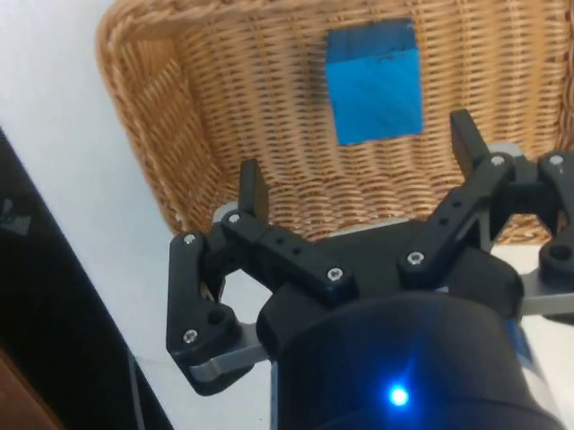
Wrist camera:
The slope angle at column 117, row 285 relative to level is 0°.
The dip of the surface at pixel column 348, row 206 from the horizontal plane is 69°.
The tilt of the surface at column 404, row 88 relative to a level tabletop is 1°.
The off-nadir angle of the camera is 42°.
